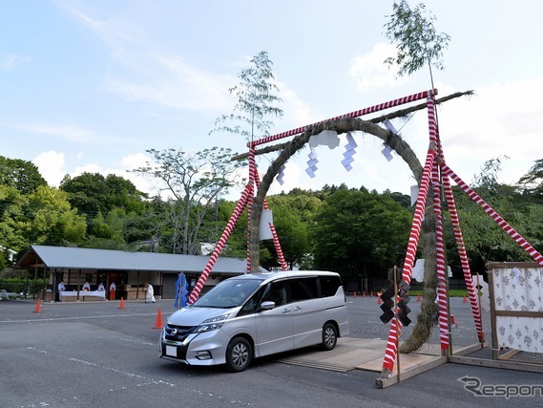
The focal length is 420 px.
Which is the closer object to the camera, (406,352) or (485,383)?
(485,383)

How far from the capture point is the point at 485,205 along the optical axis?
8.19 metres

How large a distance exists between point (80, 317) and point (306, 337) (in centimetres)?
1300

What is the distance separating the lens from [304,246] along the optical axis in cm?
5701

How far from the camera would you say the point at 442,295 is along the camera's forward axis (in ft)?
27.7

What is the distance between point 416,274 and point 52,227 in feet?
134

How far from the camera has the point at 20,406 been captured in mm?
5526

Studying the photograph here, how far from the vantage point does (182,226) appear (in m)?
44.0

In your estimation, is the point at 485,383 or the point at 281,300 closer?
the point at 485,383

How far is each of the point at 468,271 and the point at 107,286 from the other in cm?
2958

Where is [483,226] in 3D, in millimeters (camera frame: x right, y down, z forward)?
(13061, 1411, 25697)

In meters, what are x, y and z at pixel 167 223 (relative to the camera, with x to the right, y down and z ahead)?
(-10.68, 1.96, 43.20)

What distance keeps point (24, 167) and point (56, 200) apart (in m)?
10.6

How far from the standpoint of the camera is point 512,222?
28436 millimetres

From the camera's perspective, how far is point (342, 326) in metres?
9.70

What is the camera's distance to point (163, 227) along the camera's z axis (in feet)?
141

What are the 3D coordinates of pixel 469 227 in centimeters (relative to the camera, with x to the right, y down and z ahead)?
(1247, 150, 2631)

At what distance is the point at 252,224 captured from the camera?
12.5 meters

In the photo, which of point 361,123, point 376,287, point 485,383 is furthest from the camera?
point 376,287

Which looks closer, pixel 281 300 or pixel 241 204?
pixel 281 300

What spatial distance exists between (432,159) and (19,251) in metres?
39.3

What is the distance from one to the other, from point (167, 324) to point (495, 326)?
6.11 m

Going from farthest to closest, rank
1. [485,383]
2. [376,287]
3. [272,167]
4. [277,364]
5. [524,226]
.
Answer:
1. [376,287]
2. [524,226]
3. [272,167]
4. [277,364]
5. [485,383]
